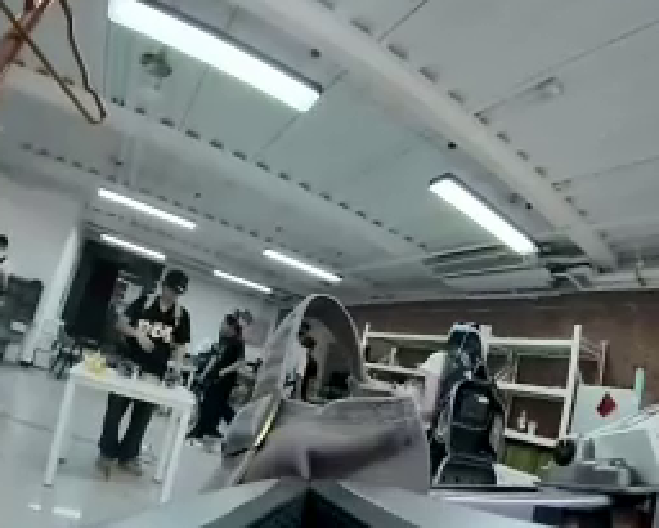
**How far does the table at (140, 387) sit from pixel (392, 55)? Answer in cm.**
256.0 cm

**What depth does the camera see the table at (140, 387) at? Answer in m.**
2.292 m

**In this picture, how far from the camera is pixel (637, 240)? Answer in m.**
3.183 m

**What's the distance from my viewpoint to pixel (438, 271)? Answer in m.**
4.696 m

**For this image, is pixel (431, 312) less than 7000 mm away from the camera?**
yep

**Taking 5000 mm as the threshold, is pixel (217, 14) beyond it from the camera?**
nope

